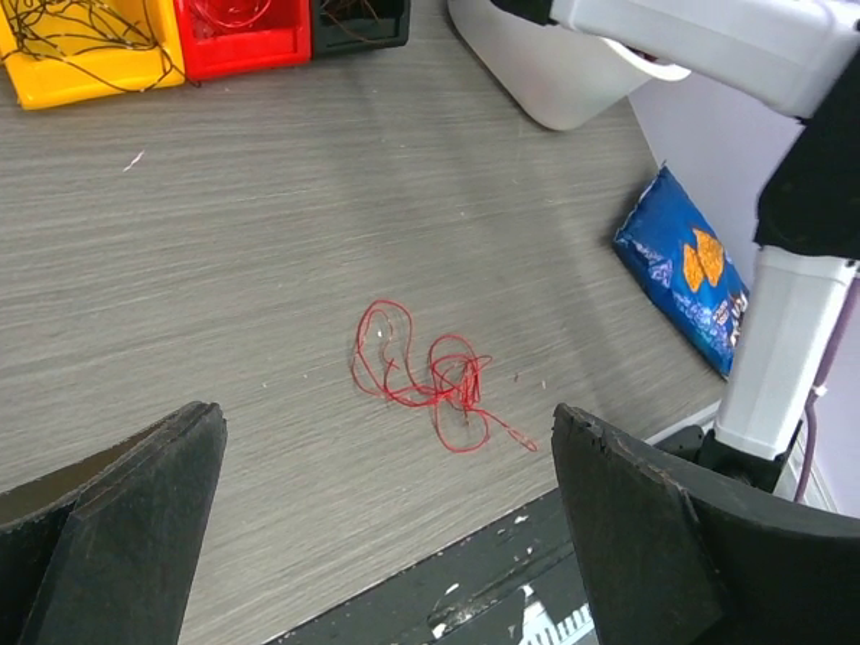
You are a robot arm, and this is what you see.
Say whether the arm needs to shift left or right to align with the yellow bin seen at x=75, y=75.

Should be left.

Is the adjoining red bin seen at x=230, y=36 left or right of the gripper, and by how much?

It comes to 13.1 centimetres left.

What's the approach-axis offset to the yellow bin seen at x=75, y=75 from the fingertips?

31.9 centimetres forward.

